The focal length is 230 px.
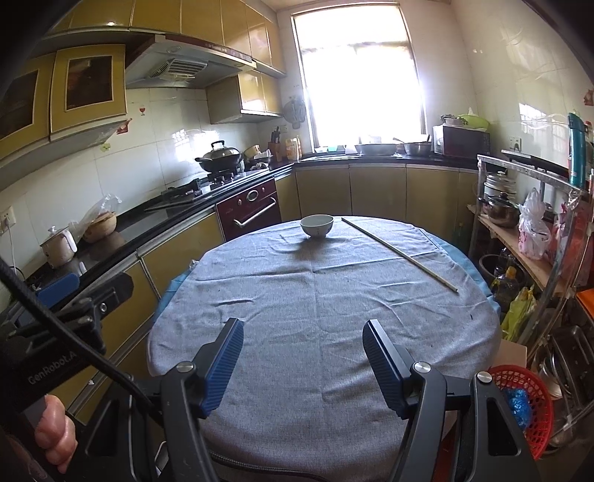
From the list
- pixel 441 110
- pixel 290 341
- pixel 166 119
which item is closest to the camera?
pixel 290 341

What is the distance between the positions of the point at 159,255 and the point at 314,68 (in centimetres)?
224.9

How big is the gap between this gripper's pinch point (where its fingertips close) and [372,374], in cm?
25.1

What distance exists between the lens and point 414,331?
1.198ft

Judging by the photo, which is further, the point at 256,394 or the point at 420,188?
the point at 420,188

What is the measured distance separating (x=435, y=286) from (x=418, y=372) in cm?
47.3

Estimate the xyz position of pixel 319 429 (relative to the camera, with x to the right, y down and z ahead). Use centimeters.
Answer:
(2.5, 22.4, 24.4)

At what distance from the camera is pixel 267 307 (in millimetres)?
490

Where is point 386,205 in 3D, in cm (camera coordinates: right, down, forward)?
(64.1, -42.0, 158.4)

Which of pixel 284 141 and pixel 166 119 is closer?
pixel 166 119

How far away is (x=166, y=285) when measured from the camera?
707mm

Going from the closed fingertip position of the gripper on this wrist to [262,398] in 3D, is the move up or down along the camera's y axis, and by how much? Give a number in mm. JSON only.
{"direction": "down", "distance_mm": 170}

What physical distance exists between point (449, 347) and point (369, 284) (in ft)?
0.78

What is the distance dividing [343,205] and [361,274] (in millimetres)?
1262

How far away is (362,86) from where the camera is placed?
5.444 ft

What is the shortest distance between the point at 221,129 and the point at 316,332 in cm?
188.3

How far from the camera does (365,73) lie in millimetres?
1568

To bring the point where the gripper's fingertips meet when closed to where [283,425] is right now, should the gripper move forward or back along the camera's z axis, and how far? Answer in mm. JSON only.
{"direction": "forward", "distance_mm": 125}

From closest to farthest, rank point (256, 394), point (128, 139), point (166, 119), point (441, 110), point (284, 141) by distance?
point (256, 394) → point (128, 139) → point (166, 119) → point (441, 110) → point (284, 141)

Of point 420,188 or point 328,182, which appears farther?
point 328,182

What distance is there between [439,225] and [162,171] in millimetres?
1974

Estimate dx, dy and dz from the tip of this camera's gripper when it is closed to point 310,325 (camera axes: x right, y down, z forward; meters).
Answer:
(0.018, 0.086, 0.296)

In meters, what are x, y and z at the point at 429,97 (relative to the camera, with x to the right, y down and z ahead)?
(1.185, -1.515, 1.433)

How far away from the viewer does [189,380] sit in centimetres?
7.0

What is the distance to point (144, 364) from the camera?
590 mm

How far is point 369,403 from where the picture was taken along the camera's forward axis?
26.6 centimetres

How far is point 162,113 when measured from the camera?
104.5 cm
